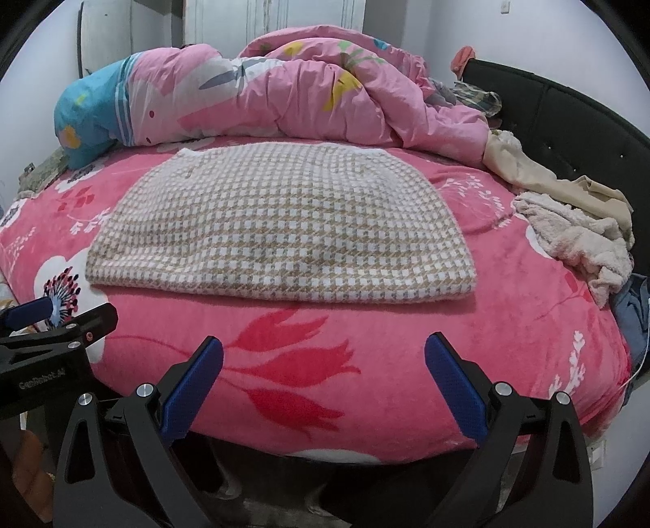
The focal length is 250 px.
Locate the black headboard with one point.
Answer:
[569, 122]

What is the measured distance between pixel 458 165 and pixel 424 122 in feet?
0.479

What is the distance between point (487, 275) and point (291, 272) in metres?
0.241

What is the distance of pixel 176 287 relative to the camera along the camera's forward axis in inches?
8.66

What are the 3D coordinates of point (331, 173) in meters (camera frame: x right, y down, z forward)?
(0.011, -0.119, 0.296)

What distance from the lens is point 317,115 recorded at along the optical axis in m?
0.486

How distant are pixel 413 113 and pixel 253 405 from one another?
22.95 inches

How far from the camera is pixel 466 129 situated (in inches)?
18.66

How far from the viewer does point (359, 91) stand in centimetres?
45.8

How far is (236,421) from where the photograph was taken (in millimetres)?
182

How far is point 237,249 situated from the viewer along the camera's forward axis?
9.04 inches

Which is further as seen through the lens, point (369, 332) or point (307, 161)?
point (307, 161)

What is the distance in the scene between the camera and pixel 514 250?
31.2cm

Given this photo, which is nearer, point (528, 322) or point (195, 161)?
point (528, 322)

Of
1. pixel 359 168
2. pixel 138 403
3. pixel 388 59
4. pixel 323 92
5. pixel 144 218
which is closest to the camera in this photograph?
pixel 138 403

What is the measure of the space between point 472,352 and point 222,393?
0.762ft

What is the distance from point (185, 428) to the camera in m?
0.066

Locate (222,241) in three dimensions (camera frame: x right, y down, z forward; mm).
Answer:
(-98, -27, 232)
